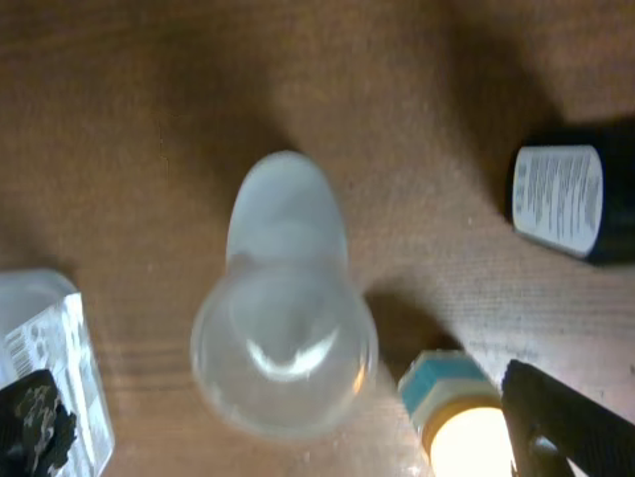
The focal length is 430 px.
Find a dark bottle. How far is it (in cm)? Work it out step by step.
Pixel: (598, 191)
Edges: (598, 123), (598, 263)
Span in pixels = 263 − 123 = 140 px
True span ≈ 4.7 cm
Distance = focal length × true span / span in pixels = 430 × 4.7 / 140 = 14.4 cm
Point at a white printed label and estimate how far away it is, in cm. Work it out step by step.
Pixel: (560, 187)
Edges: (558, 146), (558, 248)
Span in pixels = 248 − 146 = 102 px
True span ≈ 3.7 cm
Distance = focal length × true span / span in pixels = 430 × 3.7 / 102 = 15.6 cm
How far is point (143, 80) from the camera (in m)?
0.199
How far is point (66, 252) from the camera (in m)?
0.218
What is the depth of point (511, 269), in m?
0.202
